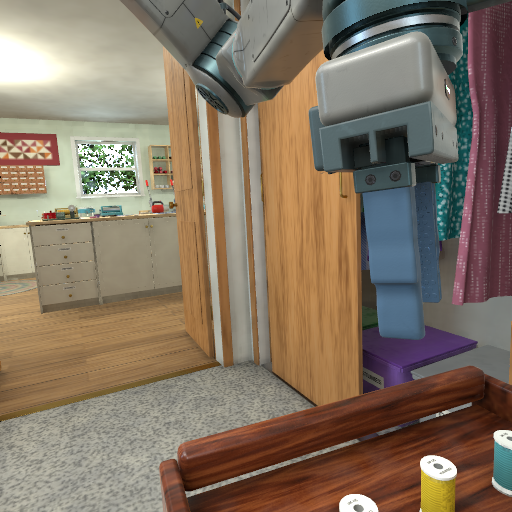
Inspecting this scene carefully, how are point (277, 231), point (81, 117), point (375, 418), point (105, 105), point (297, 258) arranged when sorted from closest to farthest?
point (375, 418)
point (297, 258)
point (277, 231)
point (105, 105)
point (81, 117)

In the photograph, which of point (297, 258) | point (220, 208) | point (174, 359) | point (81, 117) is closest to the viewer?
point (297, 258)

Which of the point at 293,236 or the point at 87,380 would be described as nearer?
the point at 293,236

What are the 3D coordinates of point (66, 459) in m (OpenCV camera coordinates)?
(-0.734, 0.788, 1.456)

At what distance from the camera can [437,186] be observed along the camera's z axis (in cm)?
132.6

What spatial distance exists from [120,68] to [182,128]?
231.6 centimetres

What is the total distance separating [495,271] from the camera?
1292mm

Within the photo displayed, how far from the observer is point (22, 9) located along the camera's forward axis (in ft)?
9.061

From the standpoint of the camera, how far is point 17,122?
5857 millimetres

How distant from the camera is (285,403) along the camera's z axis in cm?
177.7

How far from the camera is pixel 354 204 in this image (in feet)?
4.459

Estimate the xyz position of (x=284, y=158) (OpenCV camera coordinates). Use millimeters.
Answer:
(132, -452, 1744)

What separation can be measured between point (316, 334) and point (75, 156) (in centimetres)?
597.8

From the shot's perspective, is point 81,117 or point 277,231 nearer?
point 277,231

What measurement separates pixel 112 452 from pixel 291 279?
1042 mm

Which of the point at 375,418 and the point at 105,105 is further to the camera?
the point at 105,105

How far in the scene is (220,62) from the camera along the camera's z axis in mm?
439

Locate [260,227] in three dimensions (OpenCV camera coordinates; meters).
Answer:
(0.025, -0.160, 2.116)

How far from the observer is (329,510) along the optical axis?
348mm

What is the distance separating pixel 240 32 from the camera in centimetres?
39.4

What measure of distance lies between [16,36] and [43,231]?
1.660m

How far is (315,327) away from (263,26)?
1.466 meters

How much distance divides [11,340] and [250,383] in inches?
80.70
